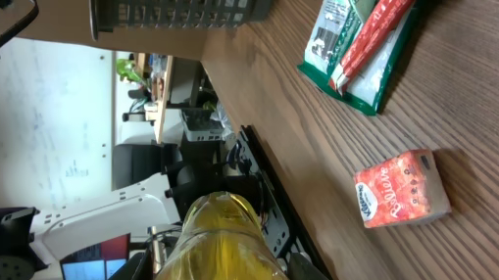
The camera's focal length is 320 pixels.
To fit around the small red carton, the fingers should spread 7 centimetres.
